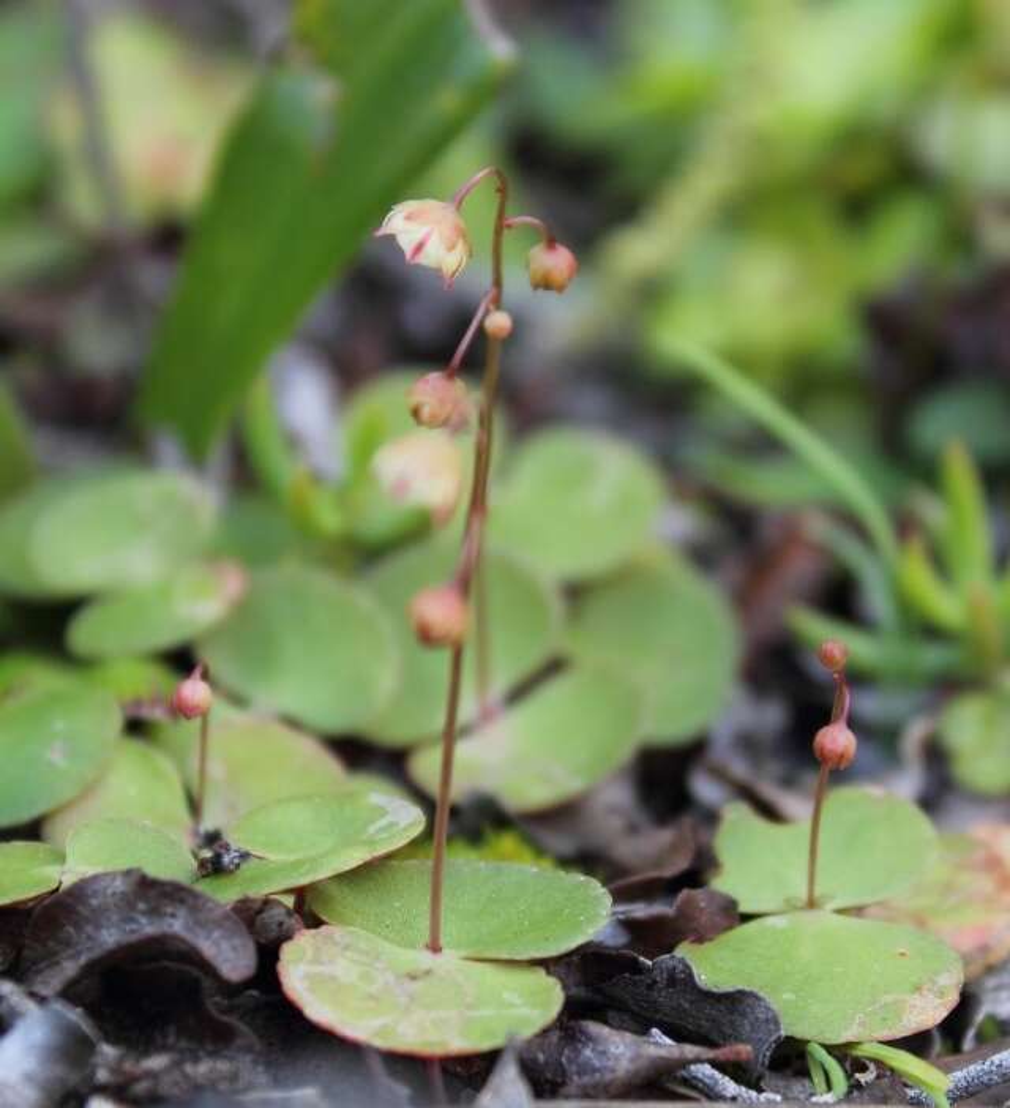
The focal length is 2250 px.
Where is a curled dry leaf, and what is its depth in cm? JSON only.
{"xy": [131, 932], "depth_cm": 12.6}
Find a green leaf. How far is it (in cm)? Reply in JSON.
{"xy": [467, 900], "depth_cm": 13.4}
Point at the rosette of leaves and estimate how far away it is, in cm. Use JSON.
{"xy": [824, 941], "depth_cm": 13.7}
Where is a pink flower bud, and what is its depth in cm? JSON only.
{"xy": [422, 472], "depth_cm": 12.3}
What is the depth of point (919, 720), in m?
0.176
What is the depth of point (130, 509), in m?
0.176
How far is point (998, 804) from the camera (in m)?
0.169
